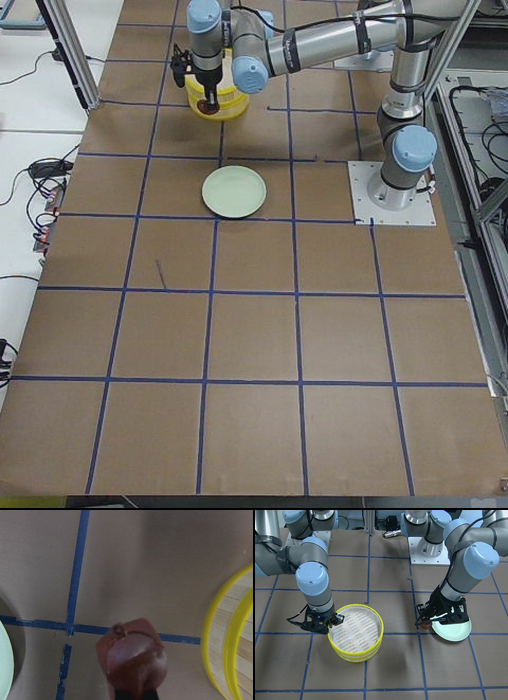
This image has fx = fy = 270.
how far is the reddish-brown bun @ (135, 657) from the surface at (250, 563) in real life
29.5 centimeters

Compute the depth of the surface at (1, 664) in camera coordinates.
30.9 centimeters

From the camera, how far is the reddish-brown bun @ (135, 657)?
14.1 centimeters

From this vantage point, how far off is the surface at (250, 563)?
37.5 centimeters

